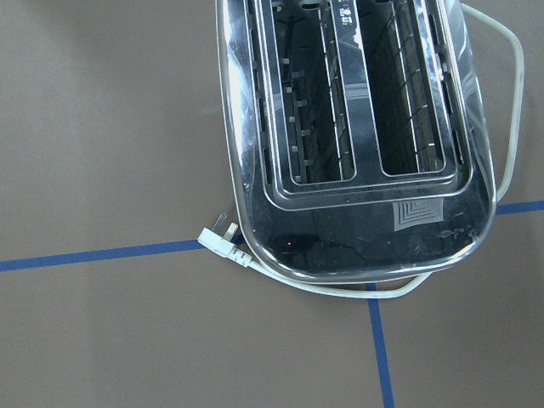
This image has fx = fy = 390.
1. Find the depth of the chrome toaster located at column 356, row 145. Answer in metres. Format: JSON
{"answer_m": 0.228}
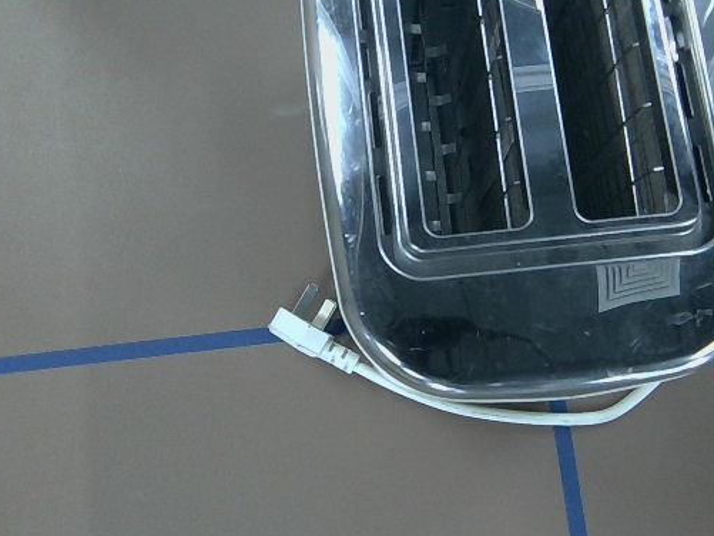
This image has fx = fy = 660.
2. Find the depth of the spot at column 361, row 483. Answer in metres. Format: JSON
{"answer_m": 0.387}
